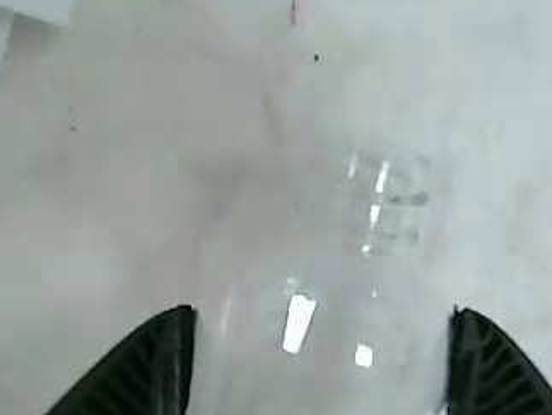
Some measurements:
Taking depth into account, what's the distance between pixel [277, 390] and pixel [154, 132]?
A: 0.057 m
B: 0.025 m
C: 0.038 m
A
checking depth order, pixel [178, 388] or pixel [359, 91] nearer the camera?
A: pixel [359, 91]
B: pixel [178, 388]
B
If you stretched a string from pixel [82, 62] straight to pixel [231, 69], how long would it be?
A: 0.058 m
B: 0.027 m
C: 0.013 m
D: 0.006 m
B
From where this photo was taken, how far away is pixel [231, 69]?
A: 0.023 m
B: 0.042 m
C: 0.078 m
D: 0.145 m
D
Depth reading at pixel [154, 132]?
A: 0.042 m
B: 0.279 m
C: 0.148 m
D: 0.079 m
C
